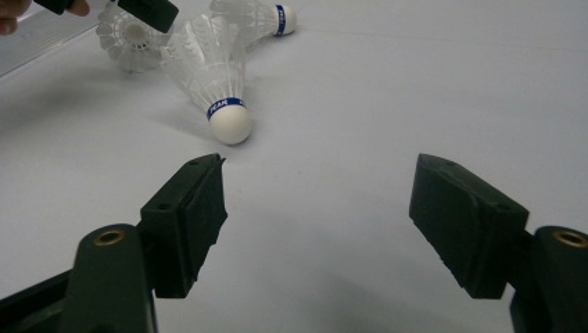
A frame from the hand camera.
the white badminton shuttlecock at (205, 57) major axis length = 7cm
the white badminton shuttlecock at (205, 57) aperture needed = 4cm
